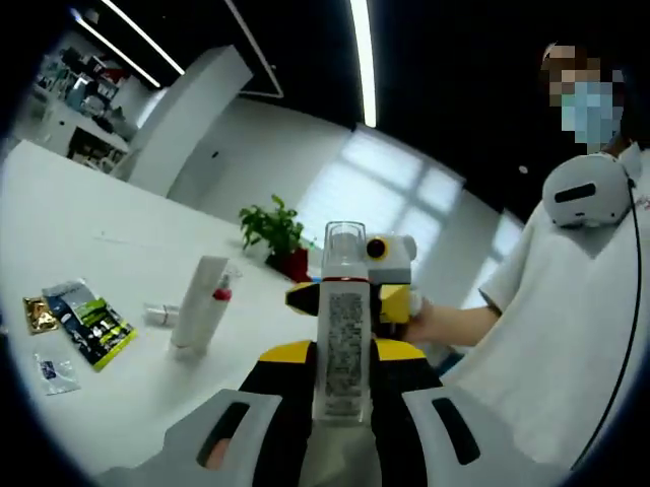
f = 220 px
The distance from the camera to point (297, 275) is 47 inches.
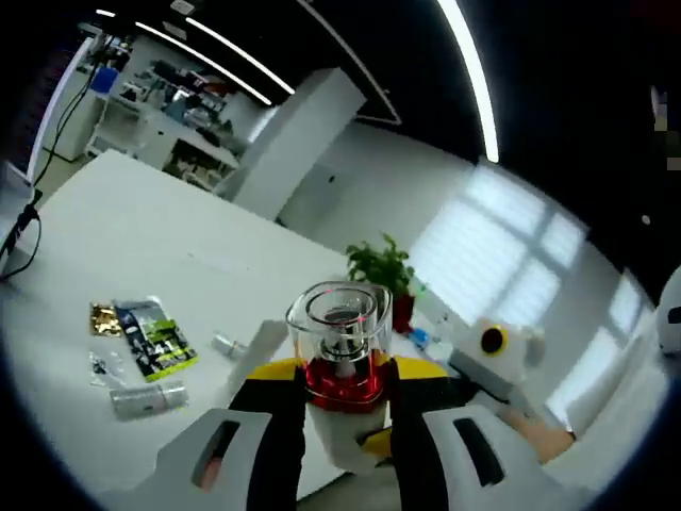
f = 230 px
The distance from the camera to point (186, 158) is 99 inches.
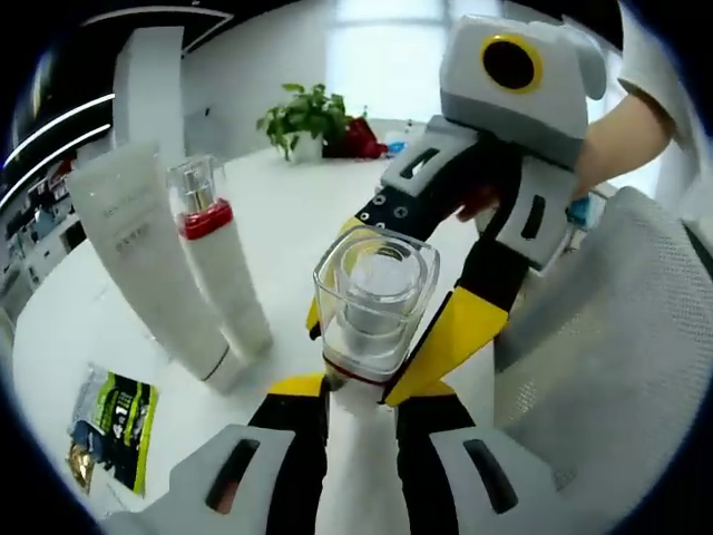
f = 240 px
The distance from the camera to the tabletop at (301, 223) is 16 inches.
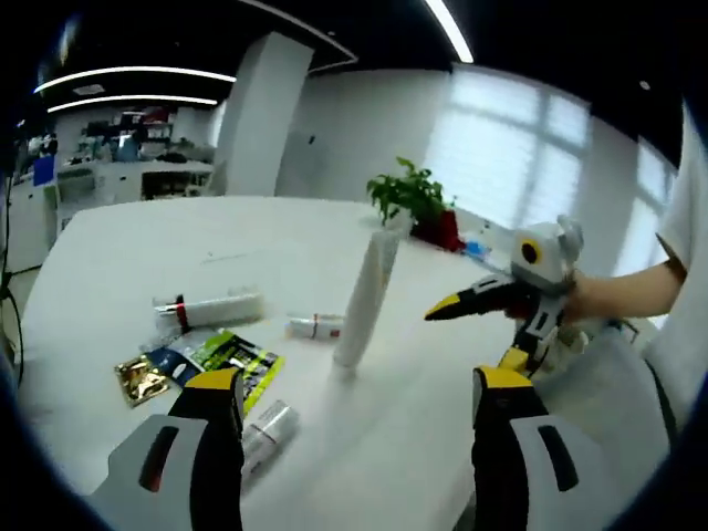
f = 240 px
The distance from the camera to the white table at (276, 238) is 25 inches.
